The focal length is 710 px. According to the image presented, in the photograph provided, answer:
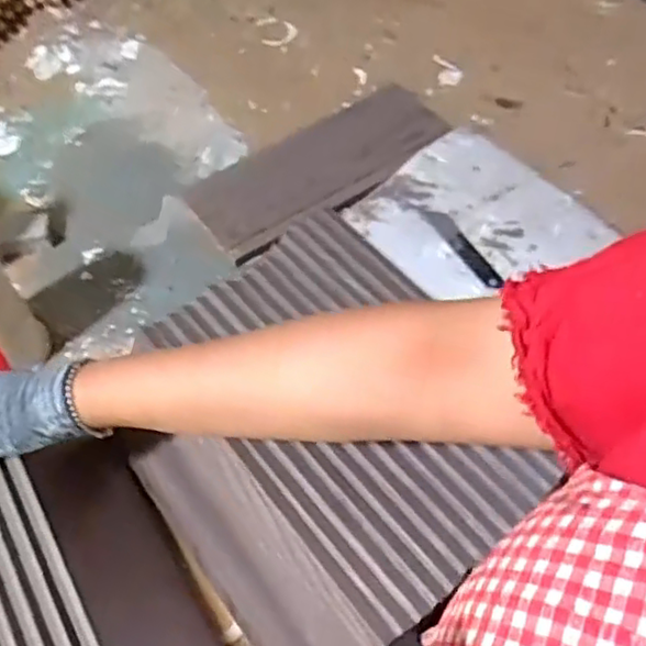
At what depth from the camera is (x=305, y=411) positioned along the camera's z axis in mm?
405

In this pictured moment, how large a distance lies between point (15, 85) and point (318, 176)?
1.351 feet

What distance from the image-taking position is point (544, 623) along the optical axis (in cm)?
20.7

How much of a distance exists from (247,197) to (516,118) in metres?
0.344

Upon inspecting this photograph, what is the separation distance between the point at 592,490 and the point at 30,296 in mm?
631

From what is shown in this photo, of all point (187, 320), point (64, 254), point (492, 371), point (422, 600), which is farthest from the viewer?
point (64, 254)

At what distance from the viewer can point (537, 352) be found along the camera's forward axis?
12.04 inches

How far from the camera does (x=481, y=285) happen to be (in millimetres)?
595

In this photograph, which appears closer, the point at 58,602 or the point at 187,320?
the point at 58,602

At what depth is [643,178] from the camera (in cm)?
84.7

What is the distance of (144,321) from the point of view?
2.336ft

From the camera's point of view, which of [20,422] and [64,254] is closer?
[20,422]

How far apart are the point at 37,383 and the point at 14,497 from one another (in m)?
0.085

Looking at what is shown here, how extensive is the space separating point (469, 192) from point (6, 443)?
44.2cm

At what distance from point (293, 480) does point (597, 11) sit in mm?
812

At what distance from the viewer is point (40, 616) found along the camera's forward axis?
42.7 cm

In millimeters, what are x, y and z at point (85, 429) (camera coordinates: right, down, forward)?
(-156, 70, 455)

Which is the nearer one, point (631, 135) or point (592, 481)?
point (592, 481)

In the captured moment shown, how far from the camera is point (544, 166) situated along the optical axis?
2.804ft

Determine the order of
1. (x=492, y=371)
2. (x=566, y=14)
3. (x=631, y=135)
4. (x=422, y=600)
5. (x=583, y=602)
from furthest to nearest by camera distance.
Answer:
(x=566, y=14) > (x=631, y=135) > (x=422, y=600) > (x=492, y=371) > (x=583, y=602)

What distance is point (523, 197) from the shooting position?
0.660m

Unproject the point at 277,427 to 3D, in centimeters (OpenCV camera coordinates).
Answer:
(-2.7, 6.3, 42.2)

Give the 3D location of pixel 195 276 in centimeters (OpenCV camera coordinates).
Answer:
(-13.1, -4.6, 73.0)
